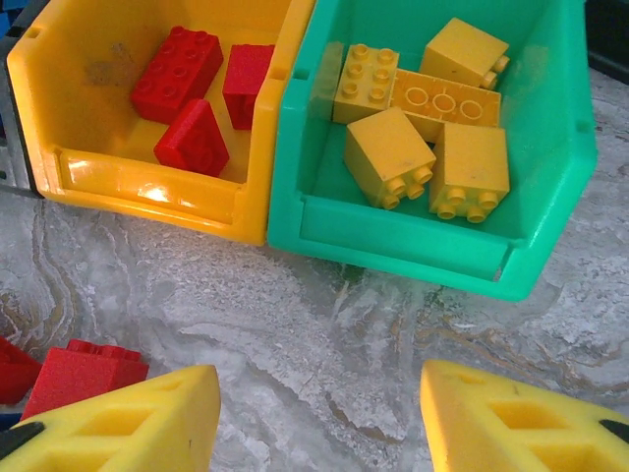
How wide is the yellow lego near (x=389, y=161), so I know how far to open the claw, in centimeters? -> 4.0 centimeters.
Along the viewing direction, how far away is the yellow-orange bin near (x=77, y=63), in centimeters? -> 18.9 centimeters.
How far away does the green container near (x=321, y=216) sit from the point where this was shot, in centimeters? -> 17.1 centimeters.
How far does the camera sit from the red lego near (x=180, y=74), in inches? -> 9.2 inches.
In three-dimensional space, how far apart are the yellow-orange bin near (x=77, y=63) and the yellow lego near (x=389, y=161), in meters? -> 0.163 meters.
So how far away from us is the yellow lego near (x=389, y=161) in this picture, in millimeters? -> 192 millimeters.
